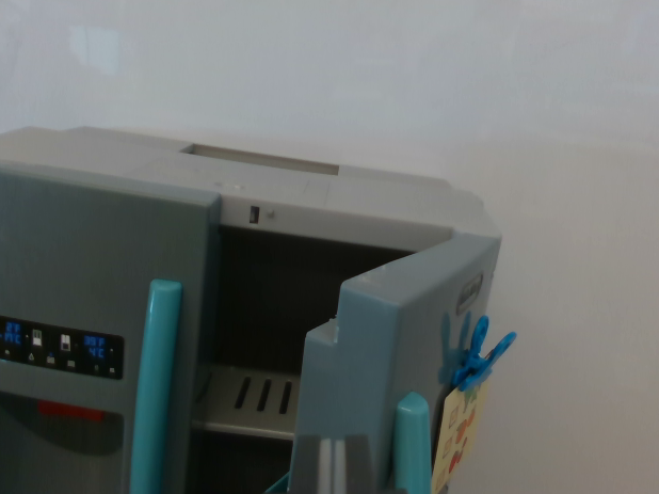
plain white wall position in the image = x=417, y=68
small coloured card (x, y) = x=460, y=431
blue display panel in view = Y
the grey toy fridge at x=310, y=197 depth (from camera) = 42.0 cm
